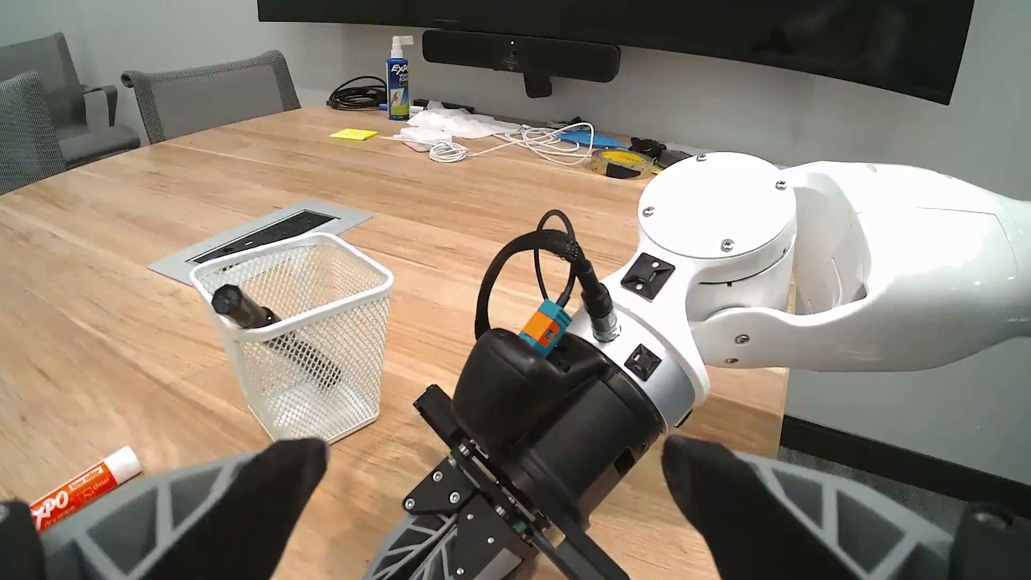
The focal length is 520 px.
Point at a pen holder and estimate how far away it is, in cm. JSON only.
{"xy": [311, 368], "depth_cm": 28.4}
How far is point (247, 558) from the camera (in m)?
0.082
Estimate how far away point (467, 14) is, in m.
1.118
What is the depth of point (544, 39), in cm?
106.0
